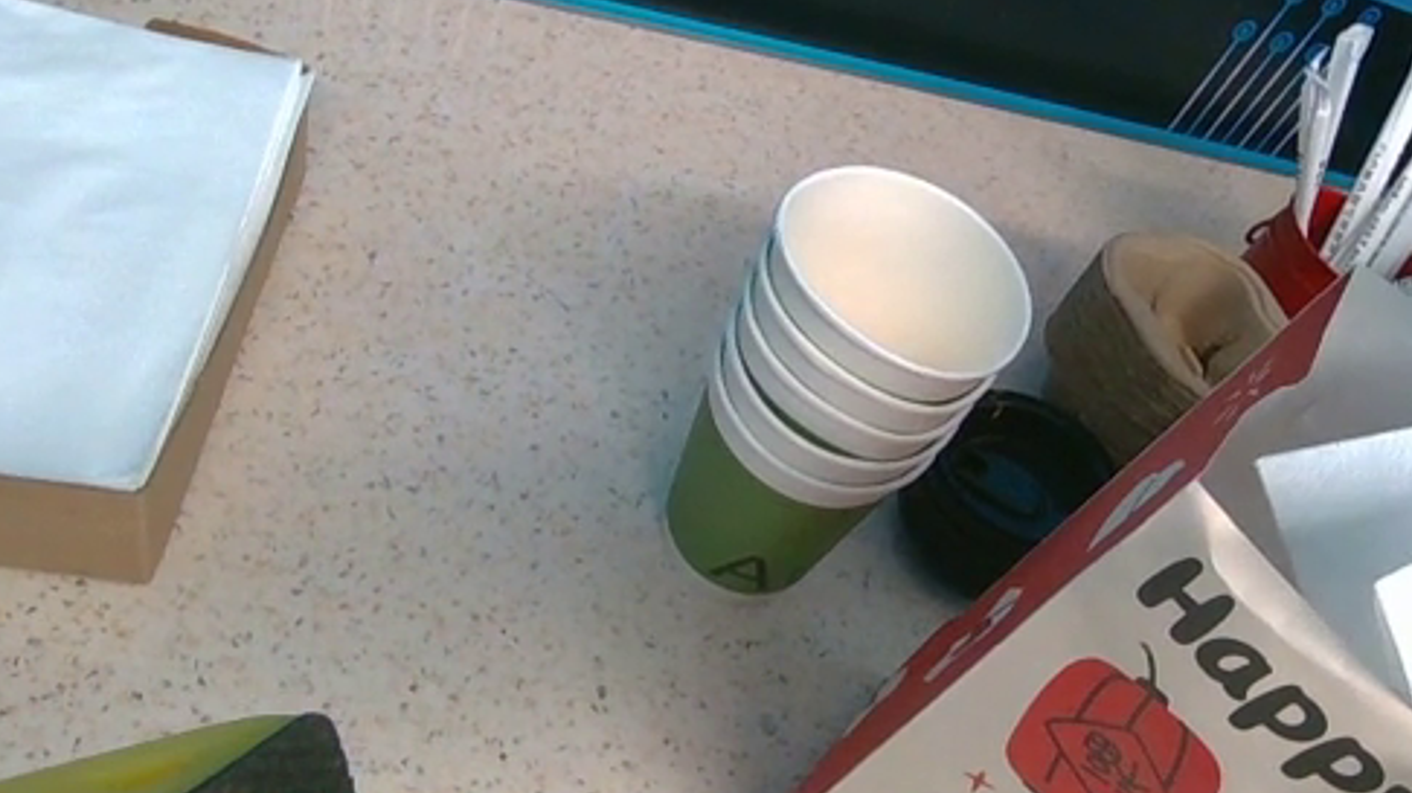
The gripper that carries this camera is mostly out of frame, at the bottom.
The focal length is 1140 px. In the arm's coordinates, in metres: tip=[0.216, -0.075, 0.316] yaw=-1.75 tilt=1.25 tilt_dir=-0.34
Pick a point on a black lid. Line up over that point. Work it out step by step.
Black lid: at (1009, 498)
Spot straight below the gripper: below the picture
Offset right in the picture ≈ 0.179 m
Offset up in the picture ≈ 0.257 m
Picture right, in the arm's axes = (cos(yaw), sin(yaw)) = (cos(-1.75), sin(-1.75)) = (-0.178, -0.984)
Picture up, in the arm's axes = (-sin(yaw), cos(yaw)) = (0.984, -0.178)
Move = offset right × picture right + offset up × picture up = 0.179 × (-0.178, -0.984) + 0.257 × (0.984, -0.178) = (0.221, -0.222) m
Goal = tip + move = (0.216, -0.075) + (0.221, -0.222) = (0.437, -0.297) m
Length of the move = √(0.221² + (-0.222)²) = 0.313 m
Lined up before moving (within 0.02 m)? 0.313 ≥ 0.02, so no
